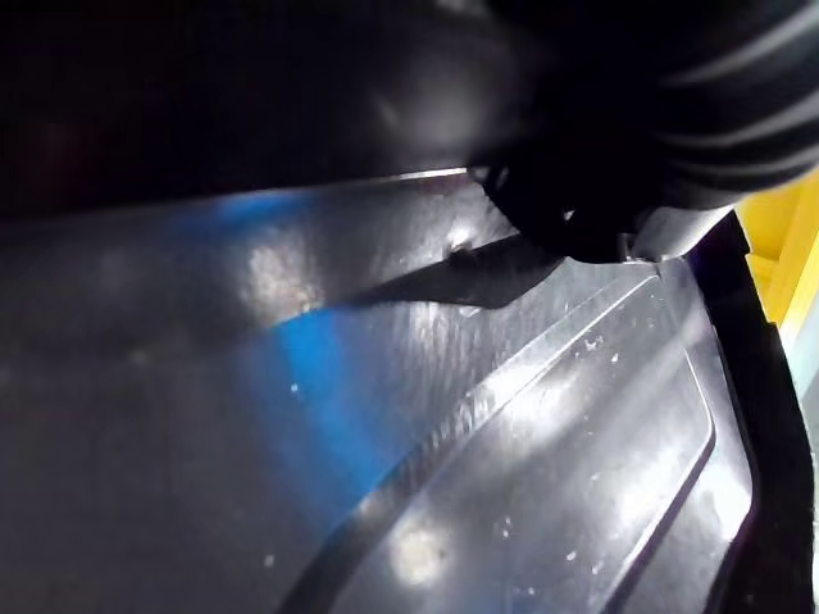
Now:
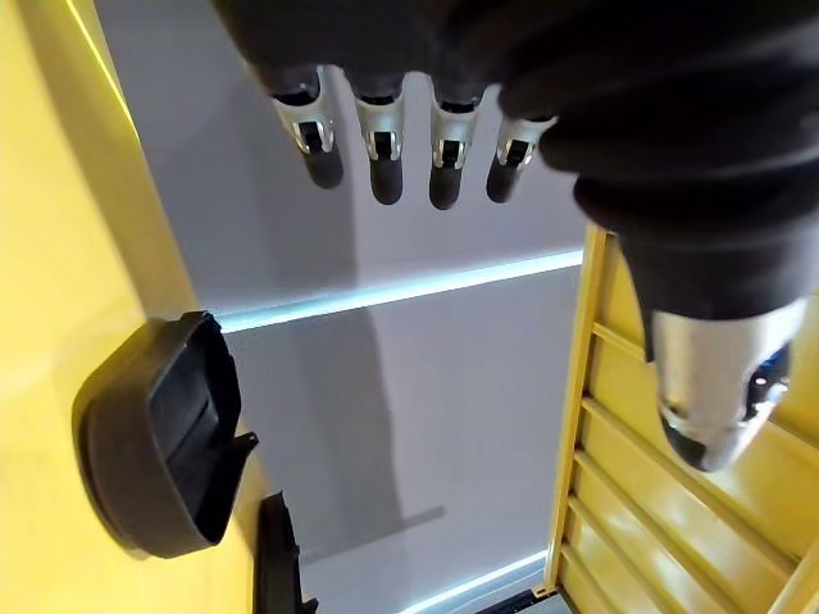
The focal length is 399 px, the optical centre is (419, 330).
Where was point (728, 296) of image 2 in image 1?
on the gripper
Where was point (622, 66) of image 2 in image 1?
on the gripper
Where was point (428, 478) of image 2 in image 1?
hidden
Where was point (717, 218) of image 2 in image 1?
on the gripper
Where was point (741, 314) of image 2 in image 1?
on the gripper
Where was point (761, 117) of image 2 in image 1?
on the gripper
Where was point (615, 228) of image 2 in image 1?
on the gripper
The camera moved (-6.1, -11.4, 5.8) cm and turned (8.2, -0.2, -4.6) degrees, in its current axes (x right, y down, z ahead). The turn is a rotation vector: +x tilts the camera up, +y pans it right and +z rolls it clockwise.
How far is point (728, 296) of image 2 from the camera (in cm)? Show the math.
Match in image 1: it moves with the camera, so can't triangulate
Depth by eye ≈ 7.5 cm
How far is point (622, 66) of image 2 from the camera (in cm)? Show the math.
Match in image 1: it moves with the camera, so can't triangulate
Depth by eye ≈ 5.4 cm
